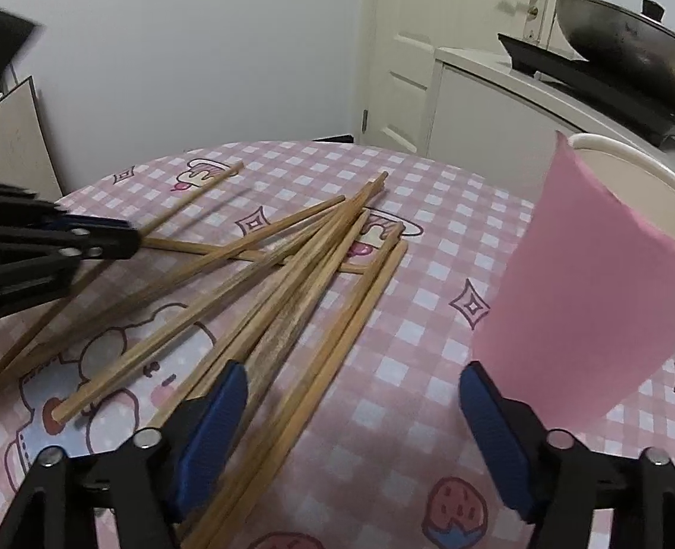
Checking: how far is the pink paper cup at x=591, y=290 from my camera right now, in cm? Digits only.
8.9

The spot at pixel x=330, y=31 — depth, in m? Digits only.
1.308

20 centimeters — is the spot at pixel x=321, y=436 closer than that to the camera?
Yes.

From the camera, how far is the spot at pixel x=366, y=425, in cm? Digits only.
14.0

